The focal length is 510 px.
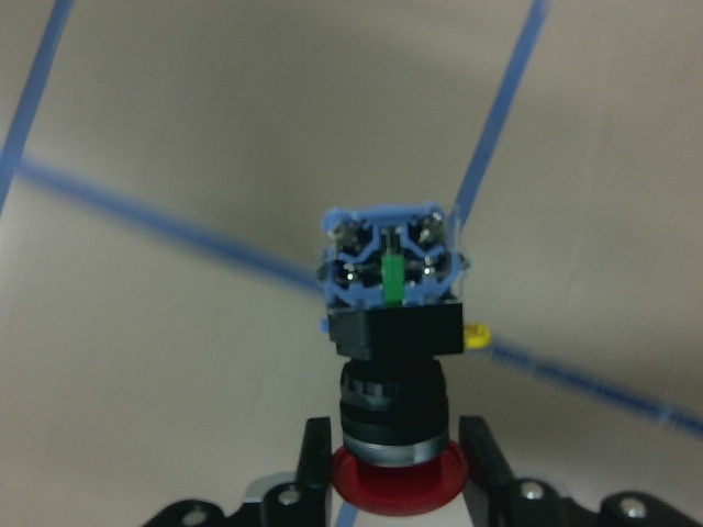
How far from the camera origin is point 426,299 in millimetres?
116

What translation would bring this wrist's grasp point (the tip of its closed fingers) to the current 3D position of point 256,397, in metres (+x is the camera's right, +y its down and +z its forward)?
(-0.071, 0.022, 0.141)

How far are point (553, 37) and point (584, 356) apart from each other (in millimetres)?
195

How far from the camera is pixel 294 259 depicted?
0.302 meters

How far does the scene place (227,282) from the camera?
0.300m

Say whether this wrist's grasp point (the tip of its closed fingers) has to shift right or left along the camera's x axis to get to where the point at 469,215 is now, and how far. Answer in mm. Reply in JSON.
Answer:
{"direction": "right", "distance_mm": 56}

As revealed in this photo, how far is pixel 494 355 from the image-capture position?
306 millimetres

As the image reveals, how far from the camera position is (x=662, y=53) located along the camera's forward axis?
1.020 ft

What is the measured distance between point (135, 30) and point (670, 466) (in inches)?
16.40

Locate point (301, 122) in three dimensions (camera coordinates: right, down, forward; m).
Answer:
(-0.033, -0.084, 0.303)

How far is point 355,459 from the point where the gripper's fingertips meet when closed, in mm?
32

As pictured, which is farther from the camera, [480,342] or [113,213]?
[113,213]

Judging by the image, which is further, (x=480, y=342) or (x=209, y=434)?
(x=209, y=434)

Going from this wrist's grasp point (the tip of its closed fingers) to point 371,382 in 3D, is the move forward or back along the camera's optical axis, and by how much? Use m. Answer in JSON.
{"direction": "back", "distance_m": 0.044}

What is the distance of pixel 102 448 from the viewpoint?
29.8cm

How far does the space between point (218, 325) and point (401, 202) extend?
131mm

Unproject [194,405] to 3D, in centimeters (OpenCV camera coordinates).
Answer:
(-9.5, 8.5, 30.0)

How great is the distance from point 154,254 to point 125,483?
136 mm

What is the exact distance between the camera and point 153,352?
299mm

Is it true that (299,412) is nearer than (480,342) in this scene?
No

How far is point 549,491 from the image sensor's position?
0.113 metres

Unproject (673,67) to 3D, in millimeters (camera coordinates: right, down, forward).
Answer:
(195, -120, 311)

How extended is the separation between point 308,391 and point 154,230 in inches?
5.18

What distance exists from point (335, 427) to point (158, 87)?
22.7cm

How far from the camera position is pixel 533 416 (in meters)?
0.307
